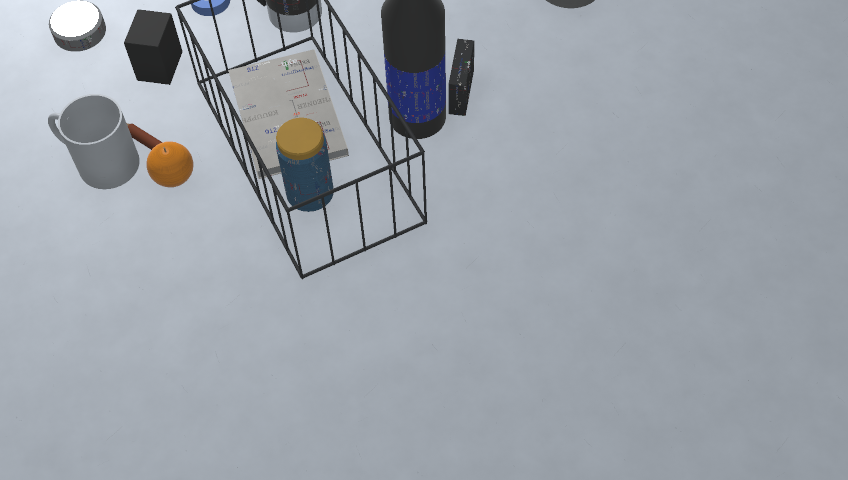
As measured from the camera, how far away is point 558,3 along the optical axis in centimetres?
193.5

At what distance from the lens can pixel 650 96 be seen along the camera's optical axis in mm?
1839

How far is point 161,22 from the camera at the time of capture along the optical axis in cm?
182.2

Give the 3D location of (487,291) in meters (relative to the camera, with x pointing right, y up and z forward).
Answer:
(0.089, -0.072, 1.663)

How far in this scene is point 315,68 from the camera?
1.86 metres

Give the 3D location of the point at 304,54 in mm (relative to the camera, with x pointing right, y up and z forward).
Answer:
(-188, 292, 1874)

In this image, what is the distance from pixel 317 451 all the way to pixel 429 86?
1.775 ft

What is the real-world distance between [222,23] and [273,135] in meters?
0.27

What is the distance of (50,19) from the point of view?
6.251ft

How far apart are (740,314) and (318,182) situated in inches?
24.17

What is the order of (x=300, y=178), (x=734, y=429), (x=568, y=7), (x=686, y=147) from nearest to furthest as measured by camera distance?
(x=734, y=429) → (x=300, y=178) → (x=686, y=147) → (x=568, y=7)

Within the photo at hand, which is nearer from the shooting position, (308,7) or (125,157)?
(125,157)

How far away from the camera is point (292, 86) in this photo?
6.038 ft

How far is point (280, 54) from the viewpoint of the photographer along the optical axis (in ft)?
6.24

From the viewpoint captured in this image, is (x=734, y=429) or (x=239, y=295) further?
(x=239, y=295)

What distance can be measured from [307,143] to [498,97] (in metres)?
0.36

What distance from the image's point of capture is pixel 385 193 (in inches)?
69.06
